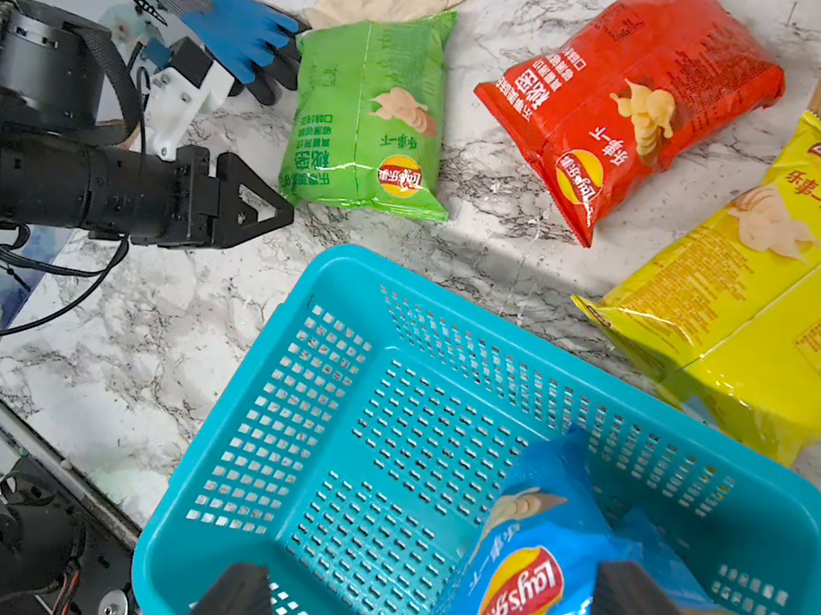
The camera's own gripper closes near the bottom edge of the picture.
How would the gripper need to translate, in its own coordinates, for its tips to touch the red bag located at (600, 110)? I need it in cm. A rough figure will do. right by 14, then up by 1, then forward by 37
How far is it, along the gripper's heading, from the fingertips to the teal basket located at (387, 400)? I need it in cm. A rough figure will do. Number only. 31
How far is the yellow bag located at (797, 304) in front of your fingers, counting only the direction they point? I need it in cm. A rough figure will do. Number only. 24
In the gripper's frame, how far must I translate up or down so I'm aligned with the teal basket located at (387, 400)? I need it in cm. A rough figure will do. down by 20
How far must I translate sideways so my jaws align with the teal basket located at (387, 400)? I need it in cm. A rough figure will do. left by 3
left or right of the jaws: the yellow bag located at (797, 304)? right
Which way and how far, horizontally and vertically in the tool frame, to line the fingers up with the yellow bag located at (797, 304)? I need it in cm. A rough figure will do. right by 23, then down by 7
